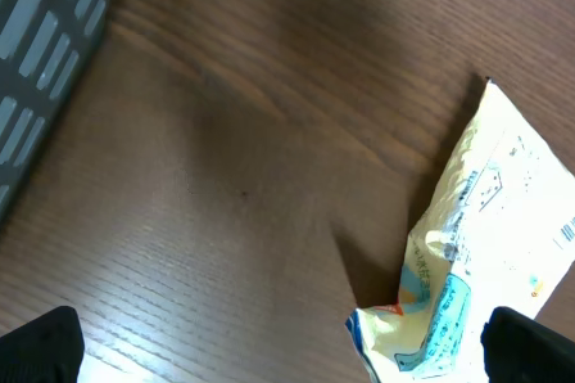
How far do I shift left or right to line up with the small barcode at x=574, y=228, in inches? Return JSON. Positive means right. -> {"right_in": 7.5}
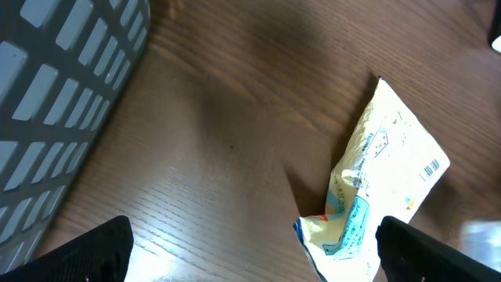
How far do I shift left or right to line up with the barcode at x=430, y=168, in inches? Return JSON. Count right as positive. -> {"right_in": 7.4}
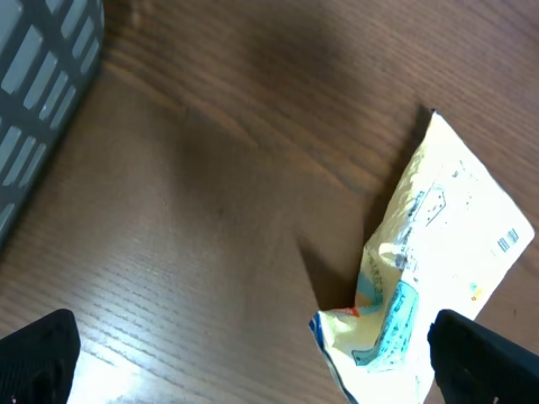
How far do I shift left or right to line up with the small barcode at x=509, y=240, in inches? Return JSON. Count right as positive. -> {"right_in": 7.5}
